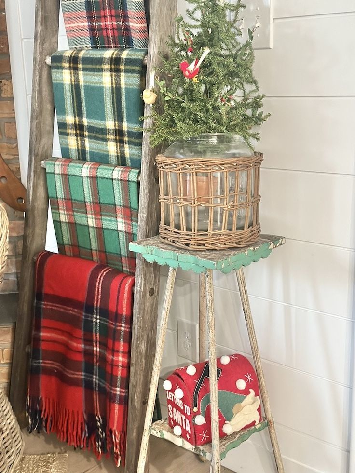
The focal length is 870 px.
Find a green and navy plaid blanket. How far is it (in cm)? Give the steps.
Location: (99, 104)
Opposite edges: (92, 50), (108, 163)
Apparent span = sqrt((108 - 92)^2 + (163 - 50)^2) = 114 px
Actual span ≈ 32.0 cm
Distance from the camera = focal length * actual span / apparent span = 870 * 32.0 / 114 = 244.2 cm
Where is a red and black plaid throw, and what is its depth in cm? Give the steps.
Location: (80, 354)
Opposite edges: (76, 258), (86, 448)
Apparent span = sqrt((86 - 76)^2 + (448 - 258)^2) = 190 px
Actual span ≈ 55.4 cm
Distance from the camera = focal length * actual span / apparent span = 870 * 55.4 / 190 = 253.7 cm
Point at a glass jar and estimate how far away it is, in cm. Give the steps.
Location: (208, 185)
Opposite edges: (202, 230), (215, 133)
Apparent span = sqrt((215 - 202)^2 + (230 - 133)^2) = 98 px
Actual span ≈ 24.0 cm
Distance from the camera = focal length * actual span / apparent span = 870 * 24.0 / 98 = 213.1 cm
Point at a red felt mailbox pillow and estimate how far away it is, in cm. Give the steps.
Location: (198, 398)
Opposite edges: (168, 413), (257, 384)
Apparent span = sqrt((257 - 168)^2 + (413 - 384)^2) = 94 px
Actual span ≈ 25.2 cm
Distance from the camera = focal length * actual span / apparent span = 870 * 25.2 / 94 = 233.2 cm
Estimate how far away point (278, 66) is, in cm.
227.1
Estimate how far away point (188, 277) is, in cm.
261.2
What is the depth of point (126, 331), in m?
2.399
